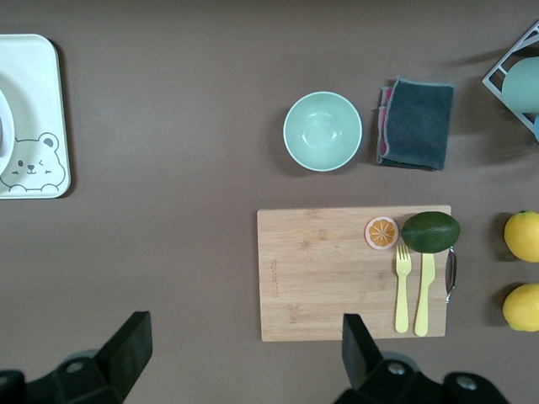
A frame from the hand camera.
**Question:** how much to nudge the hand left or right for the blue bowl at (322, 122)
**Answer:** Right 99 mm.

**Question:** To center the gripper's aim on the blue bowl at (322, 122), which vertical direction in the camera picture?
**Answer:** Up.

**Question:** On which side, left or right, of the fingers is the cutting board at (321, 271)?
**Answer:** Right.

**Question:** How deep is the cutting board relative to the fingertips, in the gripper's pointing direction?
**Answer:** 392 mm.

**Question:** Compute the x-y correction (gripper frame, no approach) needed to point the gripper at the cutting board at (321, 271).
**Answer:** Right 101 mm; down 105 mm.

